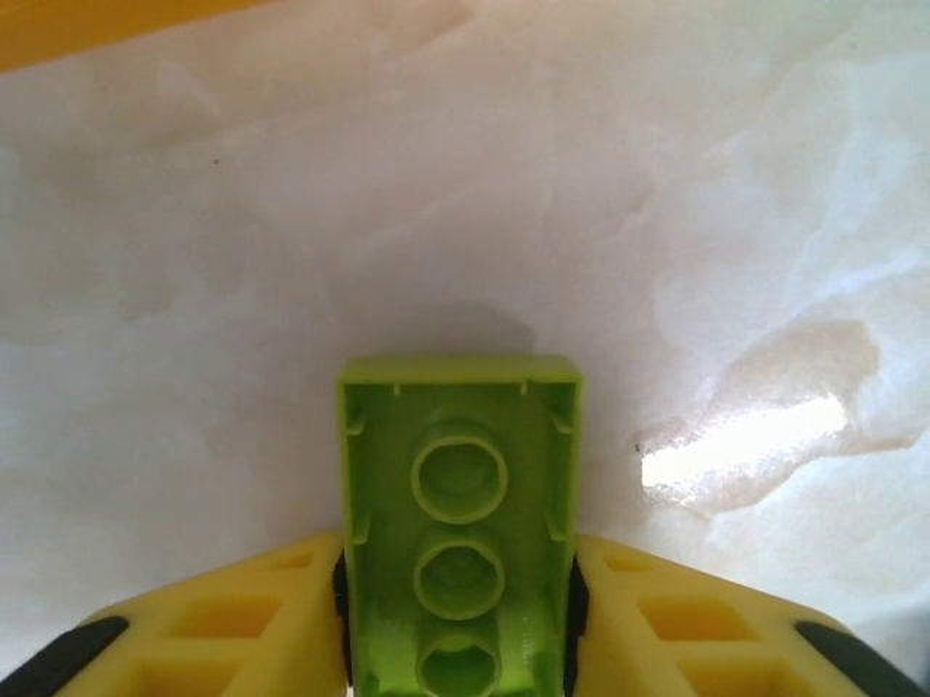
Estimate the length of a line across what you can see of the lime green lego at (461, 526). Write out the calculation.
True size ≈ 3.1 cm
Edge pixels: (346, 526), (573, 526)
Size in pixels = 573 - 346 = 227 px
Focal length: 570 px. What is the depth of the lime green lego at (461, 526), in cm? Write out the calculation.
Depth = focal length * true size / size in pixels = 570 * 3.1 / 227 = 7.8 cm
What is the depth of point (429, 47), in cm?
7.5
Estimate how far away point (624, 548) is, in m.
0.083
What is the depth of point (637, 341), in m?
0.086
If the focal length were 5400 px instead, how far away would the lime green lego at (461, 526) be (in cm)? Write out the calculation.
Depth = focal length * true size / size in pixels = 5400 * 3.1 / 227 = 73.7 cm
